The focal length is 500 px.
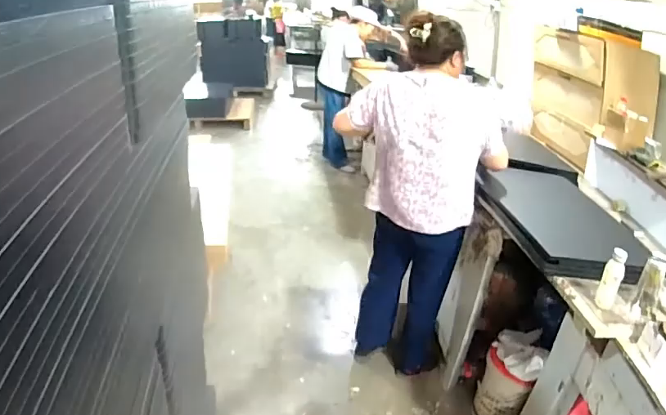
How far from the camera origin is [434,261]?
186.1cm

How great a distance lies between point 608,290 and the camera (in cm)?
117.1

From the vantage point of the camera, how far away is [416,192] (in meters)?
1.698

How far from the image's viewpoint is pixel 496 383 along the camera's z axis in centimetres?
176.0

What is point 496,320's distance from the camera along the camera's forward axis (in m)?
2.106

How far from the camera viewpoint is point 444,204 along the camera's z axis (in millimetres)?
1707

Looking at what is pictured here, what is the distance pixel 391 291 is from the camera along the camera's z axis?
199.6 cm

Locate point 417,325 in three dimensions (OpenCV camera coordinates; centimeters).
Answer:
(35.1, 45.9, 198.8)

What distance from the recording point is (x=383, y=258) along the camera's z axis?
191.6 cm

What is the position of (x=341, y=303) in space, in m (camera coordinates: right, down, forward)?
(0.045, 0.461, 2.403)

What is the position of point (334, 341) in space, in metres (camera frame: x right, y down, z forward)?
(0.014, 0.582, 2.155)

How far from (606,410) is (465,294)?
78.8 centimetres

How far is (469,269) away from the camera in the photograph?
184.4 centimetres
